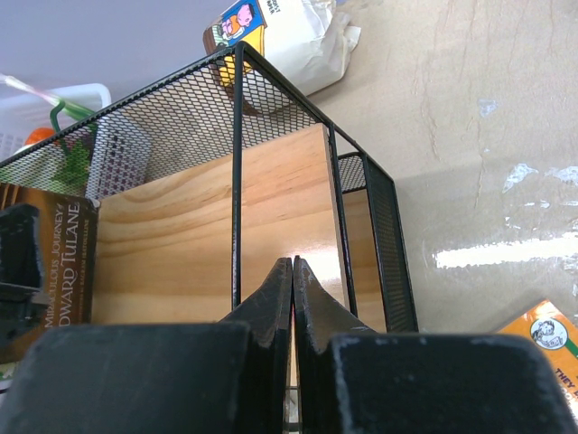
Tell me how far into the scene pixel column 6, row 340 sits, measured from the camera. Report lengths in centimeters. Number only. 20.4
How much distance separates the camera from pixel column 195, row 244 in centimeters? Number only. 25.1
Length of the straight line joining pixel column 6, row 340 and pixel column 195, row 244 in centimeters? Number only. 12.0
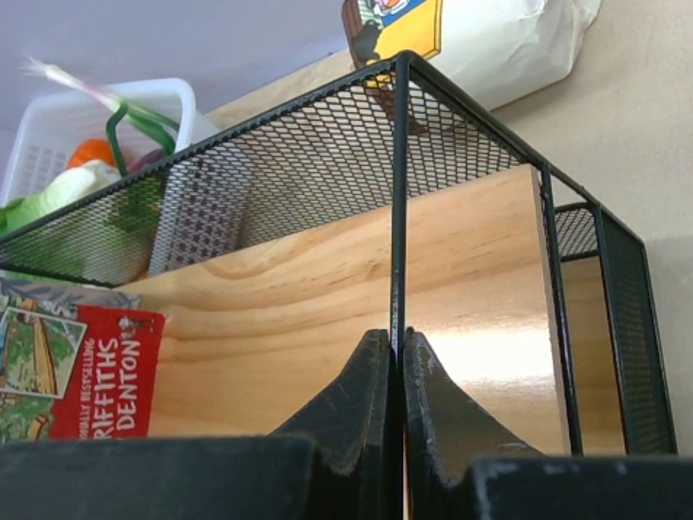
Tell me how far into the scene pixel column 235, row 34 sits, measured from the camera. Report lengths in centimeters. Number only. 53.1
How much distance separates the camera from pixel column 44, row 137 in centimeters? Number only. 70.3
Length of the straight line joining pixel column 235, row 34 and pixel column 379, row 120 in centimeters? Number only. 40.2
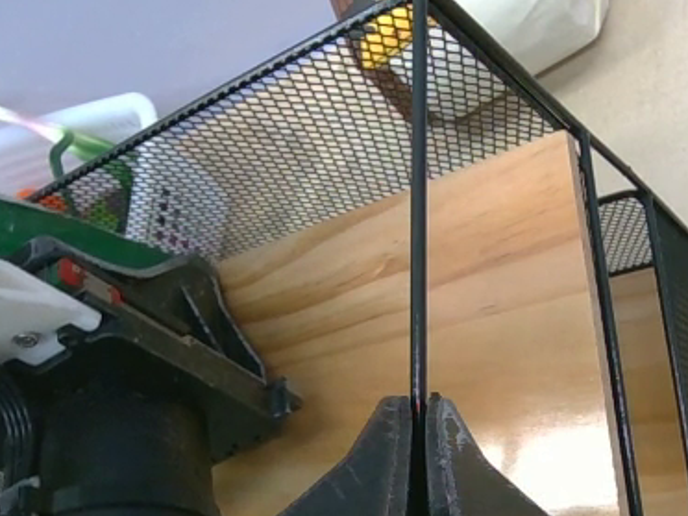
Tell me how far into the scene pixel column 550, row 330 sits, measured from the camera. Report lengths in centimeters. Number only. 21.3
How much distance separates the camera from pixel column 80, row 198 in centimeters? Number only. 28.3
Length of the straight line joining pixel column 548, row 58 and pixel column 339, row 222 in centimeters? Number only. 19.5
